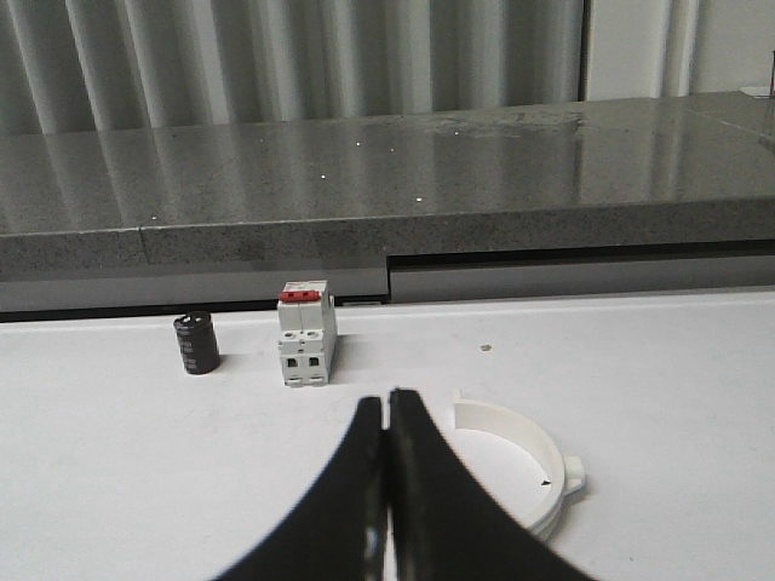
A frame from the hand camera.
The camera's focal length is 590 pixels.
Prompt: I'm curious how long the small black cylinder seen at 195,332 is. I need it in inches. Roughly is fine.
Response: 2 in

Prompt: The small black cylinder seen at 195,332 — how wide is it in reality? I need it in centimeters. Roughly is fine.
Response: 3 cm

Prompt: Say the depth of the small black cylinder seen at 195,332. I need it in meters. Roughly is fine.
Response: 0.49 m

